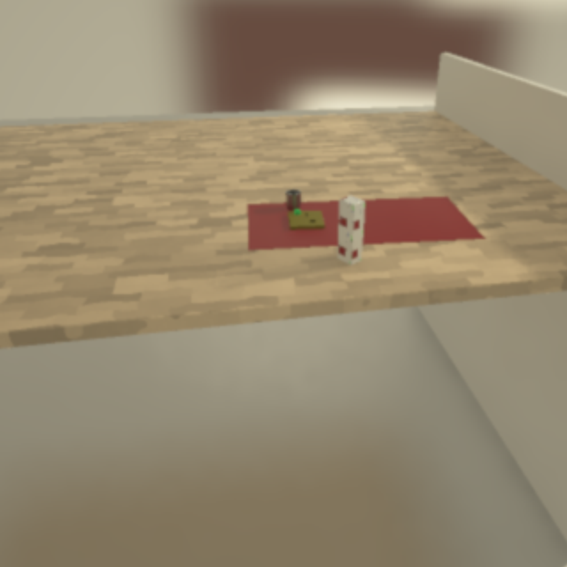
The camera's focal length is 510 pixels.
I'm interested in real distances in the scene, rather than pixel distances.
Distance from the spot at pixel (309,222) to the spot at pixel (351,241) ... 6.9 inches
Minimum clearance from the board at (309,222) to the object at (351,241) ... 4.3 inches
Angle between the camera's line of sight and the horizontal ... 32 deg
